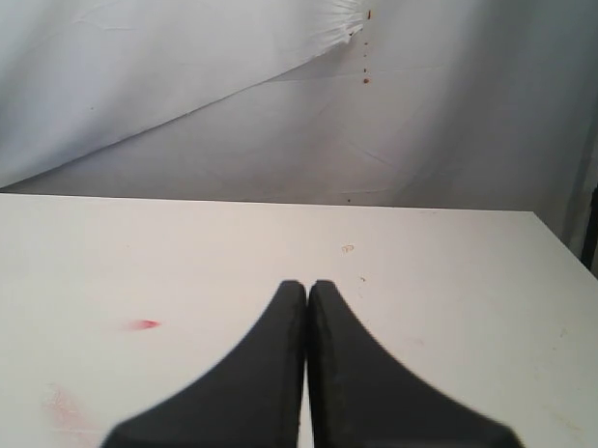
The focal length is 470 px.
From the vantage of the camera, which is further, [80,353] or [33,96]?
[33,96]

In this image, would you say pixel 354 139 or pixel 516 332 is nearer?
pixel 516 332

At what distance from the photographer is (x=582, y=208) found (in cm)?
102.0

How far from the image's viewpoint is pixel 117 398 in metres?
0.38

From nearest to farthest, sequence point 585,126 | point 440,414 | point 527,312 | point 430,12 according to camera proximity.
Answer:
point 440,414 < point 527,312 < point 430,12 < point 585,126

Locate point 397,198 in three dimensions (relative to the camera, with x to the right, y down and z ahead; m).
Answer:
(0.212, -0.055, 1.024)

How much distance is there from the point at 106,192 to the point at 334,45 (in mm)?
571

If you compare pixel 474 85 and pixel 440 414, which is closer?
pixel 440 414

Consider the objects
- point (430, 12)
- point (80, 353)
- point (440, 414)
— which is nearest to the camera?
point (440, 414)

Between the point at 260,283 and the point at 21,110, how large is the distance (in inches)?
28.93

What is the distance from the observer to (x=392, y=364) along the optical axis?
79mm

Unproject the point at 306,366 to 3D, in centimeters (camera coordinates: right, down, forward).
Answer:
(0.2, 3.2, 10.9)

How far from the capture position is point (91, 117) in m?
0.96

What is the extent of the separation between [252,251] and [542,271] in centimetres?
34.0

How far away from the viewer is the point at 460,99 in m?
0.93

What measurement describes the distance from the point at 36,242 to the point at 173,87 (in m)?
0.45

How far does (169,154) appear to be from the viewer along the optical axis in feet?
3.25

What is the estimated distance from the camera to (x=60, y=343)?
0.44 meters

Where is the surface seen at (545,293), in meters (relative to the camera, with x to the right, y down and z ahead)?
(0.264, 0.074, 0.517)

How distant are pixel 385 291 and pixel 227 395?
463 mm

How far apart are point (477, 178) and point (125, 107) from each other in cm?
73.7

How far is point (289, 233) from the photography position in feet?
2.07

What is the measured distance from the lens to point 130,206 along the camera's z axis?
0.70m
